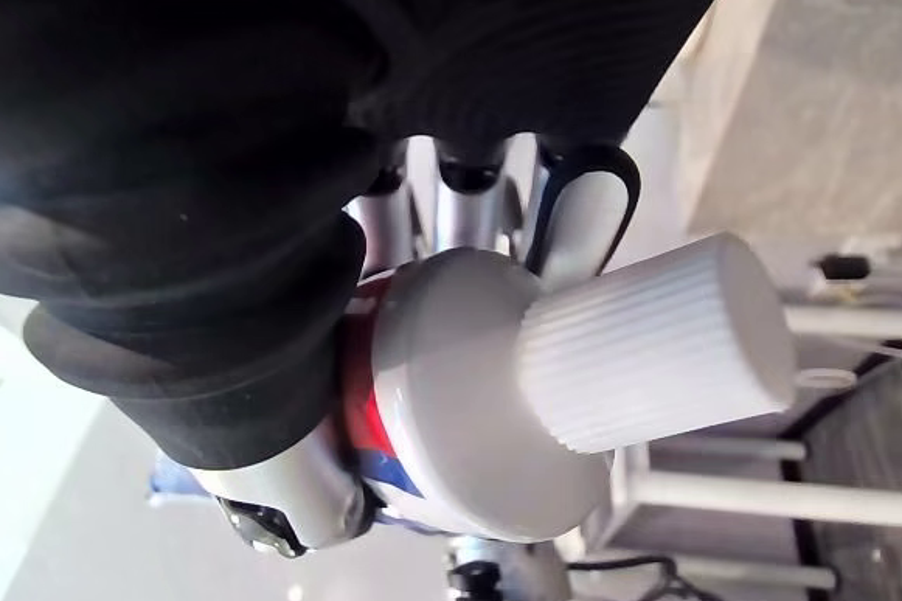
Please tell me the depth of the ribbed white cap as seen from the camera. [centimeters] 6.9
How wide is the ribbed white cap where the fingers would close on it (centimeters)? 2.8
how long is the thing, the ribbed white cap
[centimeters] 4.2
